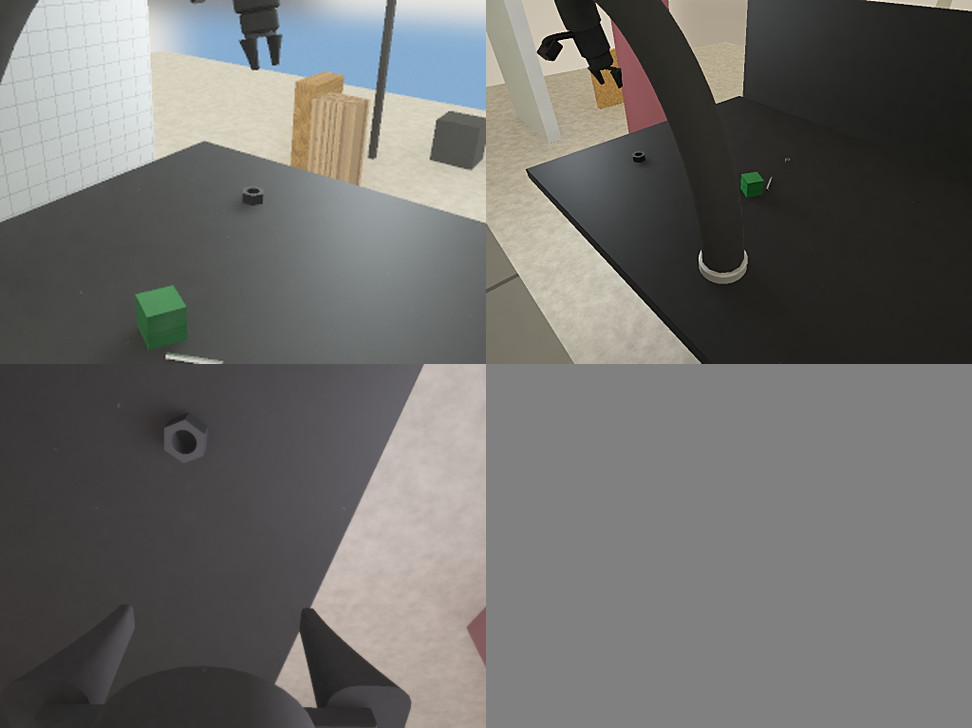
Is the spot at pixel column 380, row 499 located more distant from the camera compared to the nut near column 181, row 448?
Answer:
Yes
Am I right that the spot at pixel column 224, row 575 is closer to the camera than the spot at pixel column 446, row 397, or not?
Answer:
Yes
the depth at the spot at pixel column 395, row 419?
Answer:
~28.6 cm
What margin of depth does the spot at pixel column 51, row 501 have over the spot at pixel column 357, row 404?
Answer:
~8.1 cm
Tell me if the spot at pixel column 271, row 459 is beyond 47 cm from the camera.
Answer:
No
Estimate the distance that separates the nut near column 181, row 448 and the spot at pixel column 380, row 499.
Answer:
~122.3 cm
